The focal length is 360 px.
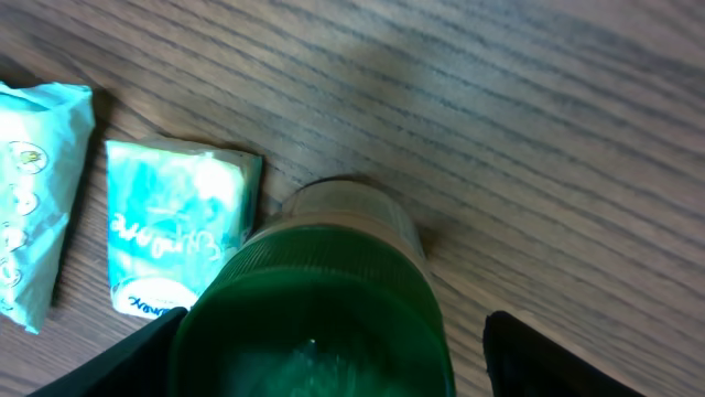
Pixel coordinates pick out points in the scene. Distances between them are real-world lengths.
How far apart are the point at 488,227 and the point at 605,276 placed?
56mm

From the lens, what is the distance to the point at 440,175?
14.8cm

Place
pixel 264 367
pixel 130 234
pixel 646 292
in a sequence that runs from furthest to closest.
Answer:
pixel 646 292, pixel 130 234, pixel 264 367

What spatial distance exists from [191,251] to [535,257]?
0.464ft

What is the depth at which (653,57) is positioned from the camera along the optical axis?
0.431 ft

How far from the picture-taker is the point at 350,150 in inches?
5.84

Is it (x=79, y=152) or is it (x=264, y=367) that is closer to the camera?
(x=264, y=367)

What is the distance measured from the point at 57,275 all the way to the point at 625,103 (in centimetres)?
26.4

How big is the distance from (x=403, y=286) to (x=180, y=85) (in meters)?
0.126

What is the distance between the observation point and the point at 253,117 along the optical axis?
148 millimetres

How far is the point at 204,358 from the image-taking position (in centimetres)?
7.4

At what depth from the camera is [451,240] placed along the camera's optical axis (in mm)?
155

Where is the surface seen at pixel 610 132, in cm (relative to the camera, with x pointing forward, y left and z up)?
(13.9, -10.3, 2.5)

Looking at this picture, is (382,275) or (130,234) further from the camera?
(130,234)

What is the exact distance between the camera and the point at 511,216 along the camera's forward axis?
0.150 metres

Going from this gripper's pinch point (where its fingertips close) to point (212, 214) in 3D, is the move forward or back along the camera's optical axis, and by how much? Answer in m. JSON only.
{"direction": "forward", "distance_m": 0.036}

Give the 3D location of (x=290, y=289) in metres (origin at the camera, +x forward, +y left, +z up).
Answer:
(0.072, 0.012, -0.019)

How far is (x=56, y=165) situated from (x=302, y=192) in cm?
9.3

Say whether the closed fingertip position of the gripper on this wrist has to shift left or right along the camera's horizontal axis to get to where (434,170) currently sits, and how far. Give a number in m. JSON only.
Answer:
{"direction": "right", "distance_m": 0.035}

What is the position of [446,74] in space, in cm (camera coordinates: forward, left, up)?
(13.8, -3.8, 4.7)

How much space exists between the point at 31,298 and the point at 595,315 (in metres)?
0.251

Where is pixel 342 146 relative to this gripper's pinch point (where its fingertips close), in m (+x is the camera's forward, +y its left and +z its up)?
(0.053, 0.003, 0.056)

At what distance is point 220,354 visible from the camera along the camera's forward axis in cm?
7.3

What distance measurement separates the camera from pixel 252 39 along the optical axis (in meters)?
0.141

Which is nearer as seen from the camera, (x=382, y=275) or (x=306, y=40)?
(x=382, y=275)

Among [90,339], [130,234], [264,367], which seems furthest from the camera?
[90,339]

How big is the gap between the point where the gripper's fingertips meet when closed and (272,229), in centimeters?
3.3
